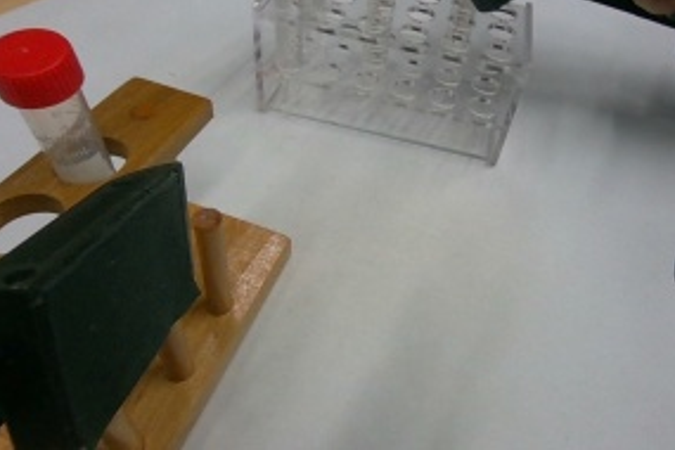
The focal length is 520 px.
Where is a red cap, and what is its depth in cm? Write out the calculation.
Position in the image: (29, 60)
Opposite edges: (14, 31), (51, 105)
Size in the image = √((51 − 14)² + (105 − 31)²) = 83 px
Actual size ≈ 2.2 cm
Distance from the camera = focal length × actual size / size in the image = 520 × 2.2 / 83 = 13.8 cm
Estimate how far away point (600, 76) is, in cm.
41.0
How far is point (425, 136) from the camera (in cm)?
31.9
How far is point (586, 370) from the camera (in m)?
0.229
